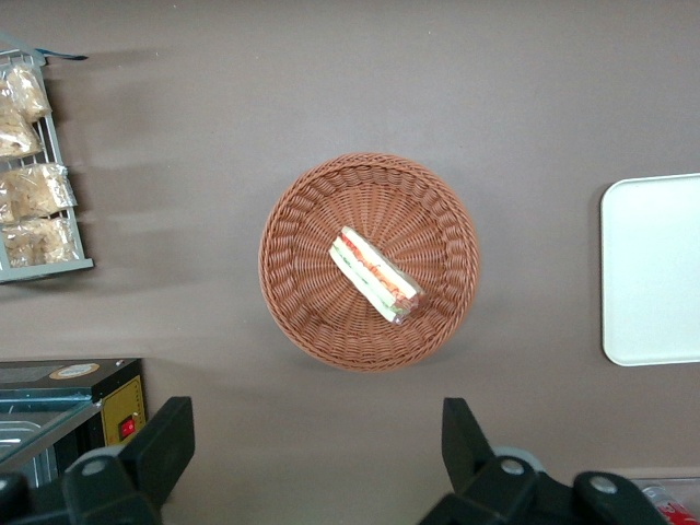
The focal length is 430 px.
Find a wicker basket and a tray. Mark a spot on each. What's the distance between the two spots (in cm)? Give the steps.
Wicker basket: pixel (383, 196), depth ≈ 59.8 cm
Tray: pixel (650, 216), depth ≈ 58.8 cm
Gap in the image plane ≈ 37.3 cm
Depth gap = 59.8 - 58.8 = 1.0 cm
Distance = √(gap in the image plane² + depth gap²) = √(37.3² + 1.0²) = 37.3 cm
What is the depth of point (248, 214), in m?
0.62
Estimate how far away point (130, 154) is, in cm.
62.4
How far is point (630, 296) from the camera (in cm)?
60.2
